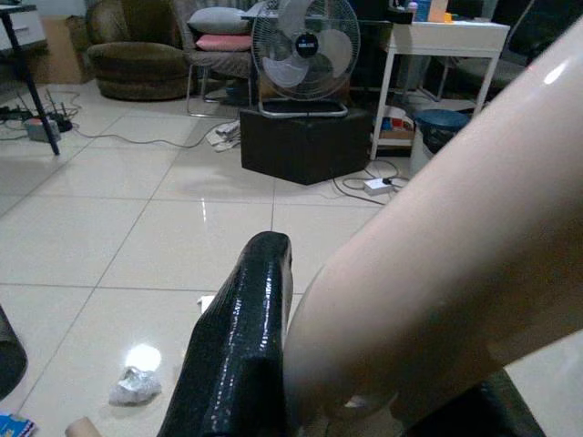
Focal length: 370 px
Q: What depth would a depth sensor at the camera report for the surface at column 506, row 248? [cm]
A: 5.4 cm
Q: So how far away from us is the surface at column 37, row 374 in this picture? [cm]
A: 93.5 cm
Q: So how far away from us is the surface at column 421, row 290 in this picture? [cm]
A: 6.1 cm
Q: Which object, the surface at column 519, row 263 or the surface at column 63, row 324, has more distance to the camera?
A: the surface at column 63, row 324
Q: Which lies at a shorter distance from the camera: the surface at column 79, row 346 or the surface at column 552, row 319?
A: the surface at column 552, row 319
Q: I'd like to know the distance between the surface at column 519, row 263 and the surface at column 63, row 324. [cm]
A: 125.1 cm
